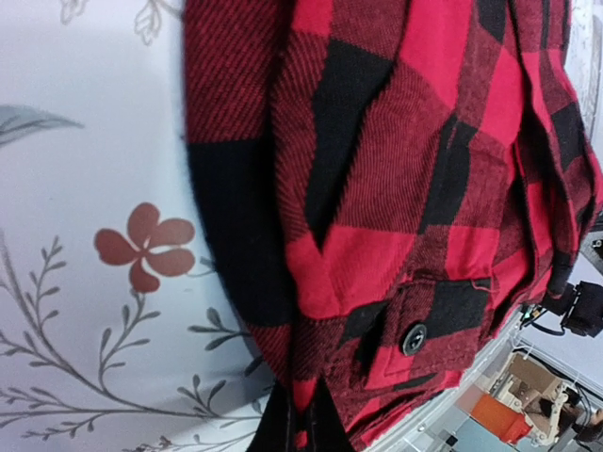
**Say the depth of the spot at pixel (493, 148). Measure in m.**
0.109 meters.

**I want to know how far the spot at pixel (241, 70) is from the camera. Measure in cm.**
5.0 centimeters.

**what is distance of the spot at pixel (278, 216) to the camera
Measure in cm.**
6.1 centimeters.

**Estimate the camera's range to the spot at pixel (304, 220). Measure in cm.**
6.2 centimeters.

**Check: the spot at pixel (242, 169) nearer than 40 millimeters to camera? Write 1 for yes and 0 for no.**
0

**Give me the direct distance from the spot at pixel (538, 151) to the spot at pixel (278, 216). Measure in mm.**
153 millimeters.

